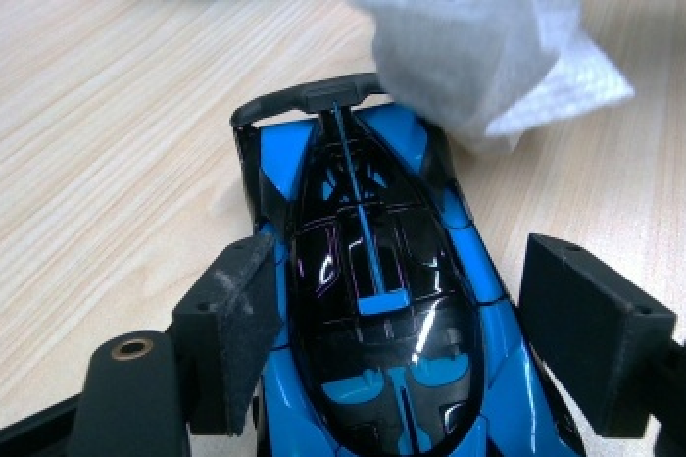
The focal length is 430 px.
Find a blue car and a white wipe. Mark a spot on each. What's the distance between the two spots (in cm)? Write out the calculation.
Blue car: at (406, 387), depth ≈ 9.3 cm
White wipe: at (492, 63), depth ≈ 10.9 cm
Difference across the image ≈ 8.1 cm
Depth difference = 10.9 − 9.3 = 1.6 cm
Straight-line distance = √(difference across the image² + depth difference²) = √(8.1² + 1.6²) = 8.3 cm
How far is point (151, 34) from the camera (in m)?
0.241
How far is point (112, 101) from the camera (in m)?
0.206
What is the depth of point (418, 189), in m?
0.122
